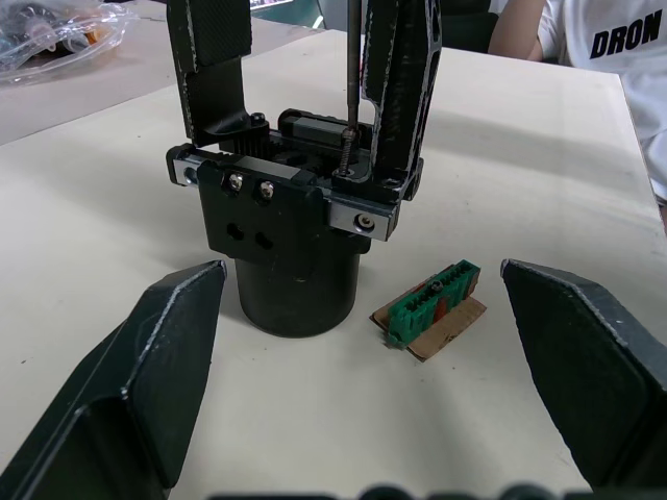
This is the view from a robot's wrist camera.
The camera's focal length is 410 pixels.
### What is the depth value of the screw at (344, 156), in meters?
0.120 meters

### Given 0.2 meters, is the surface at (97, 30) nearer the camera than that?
No

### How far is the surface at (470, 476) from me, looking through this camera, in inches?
4.6 inches

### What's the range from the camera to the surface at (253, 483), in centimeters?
11.2 centimeters

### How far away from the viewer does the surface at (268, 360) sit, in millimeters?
145 millimeters

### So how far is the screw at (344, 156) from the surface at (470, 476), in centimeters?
10.0 centimeters

